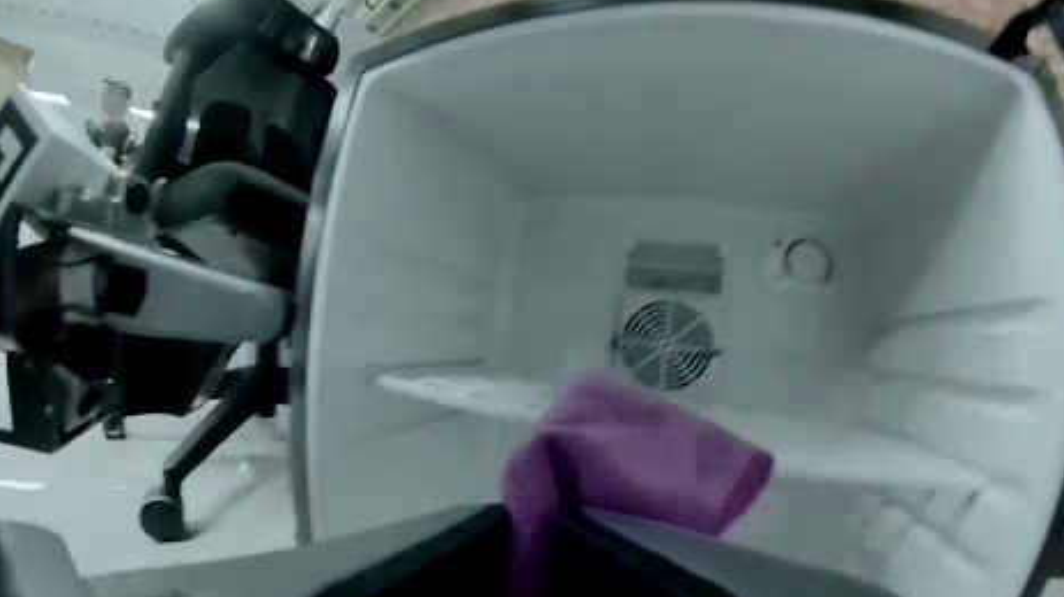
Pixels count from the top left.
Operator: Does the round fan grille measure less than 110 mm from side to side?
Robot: Yes.
